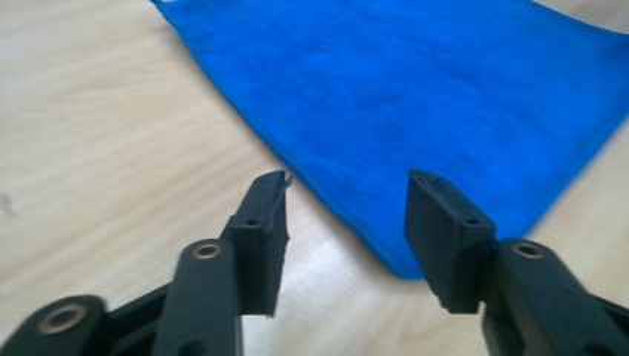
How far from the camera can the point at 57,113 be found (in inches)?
7.83

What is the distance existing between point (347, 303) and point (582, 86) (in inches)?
9.54

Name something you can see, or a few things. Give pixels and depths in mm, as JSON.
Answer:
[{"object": "cloth", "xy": [416, 89], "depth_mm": 225}]

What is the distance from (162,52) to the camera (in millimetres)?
238

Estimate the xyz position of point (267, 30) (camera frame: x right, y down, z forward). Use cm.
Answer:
(-3.8, -11.9, 25.8)

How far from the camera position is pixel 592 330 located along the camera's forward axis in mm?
49

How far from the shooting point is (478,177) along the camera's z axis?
0.187 meters

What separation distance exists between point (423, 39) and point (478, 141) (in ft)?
0.356

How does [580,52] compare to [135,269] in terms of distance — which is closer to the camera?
[135,269]

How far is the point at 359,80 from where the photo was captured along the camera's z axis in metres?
0.227

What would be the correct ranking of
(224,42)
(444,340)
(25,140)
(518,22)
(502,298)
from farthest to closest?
1. (518,22)
2. (224,42)
3. (25,140)
4. (444,340)
5. (502,298)

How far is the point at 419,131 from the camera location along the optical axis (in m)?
0.203

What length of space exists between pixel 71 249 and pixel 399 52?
0.243 metres

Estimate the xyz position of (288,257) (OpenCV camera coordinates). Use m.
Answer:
(-0.013, 0.038, 0.155)

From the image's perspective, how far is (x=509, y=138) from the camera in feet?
0.672

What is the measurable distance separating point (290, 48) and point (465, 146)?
145mm

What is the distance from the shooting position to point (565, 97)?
0.231 metres

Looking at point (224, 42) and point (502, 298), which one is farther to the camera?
point (224, 42)
